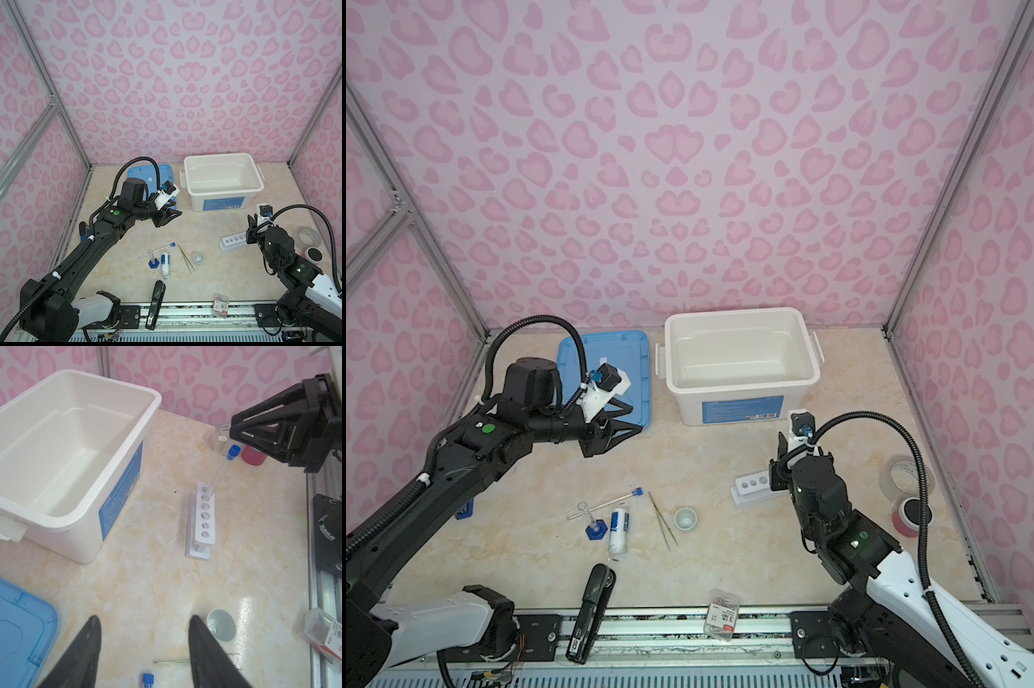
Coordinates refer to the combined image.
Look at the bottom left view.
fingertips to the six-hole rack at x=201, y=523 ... 29.4 cm
